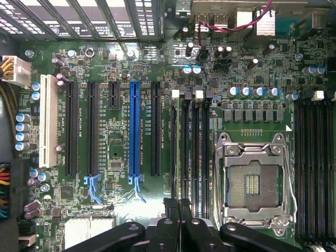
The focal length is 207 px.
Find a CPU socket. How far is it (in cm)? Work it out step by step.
Pixel: (252, 181)
Edges: (213, 183), (291, 184)
Size in the image = √((291 - 213)² + (184 - 183)²) = 78 px
Real size ≈ 7.9 cm
Depth = focal length · real size / size in the image = 207 · 7.9 / 78 = 21.0 cm
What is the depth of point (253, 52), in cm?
21.3
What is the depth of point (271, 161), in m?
0.20
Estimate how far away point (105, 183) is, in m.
0.21
